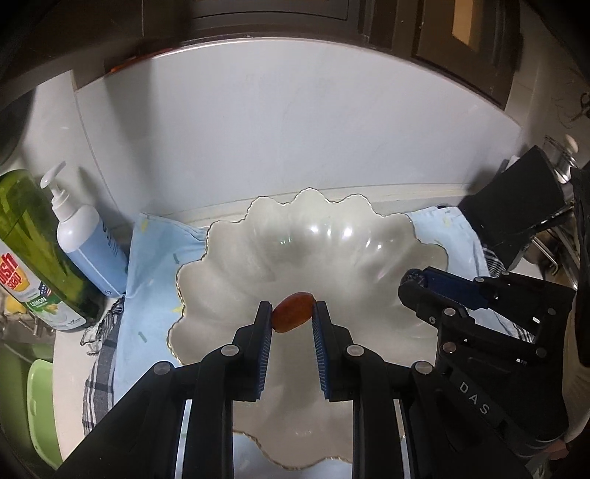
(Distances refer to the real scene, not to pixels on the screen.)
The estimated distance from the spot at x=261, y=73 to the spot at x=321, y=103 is 70mm.
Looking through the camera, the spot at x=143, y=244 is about 231mm away.
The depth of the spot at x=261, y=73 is 159mm.
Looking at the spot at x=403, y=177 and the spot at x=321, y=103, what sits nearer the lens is the spot at x=321, y=103.
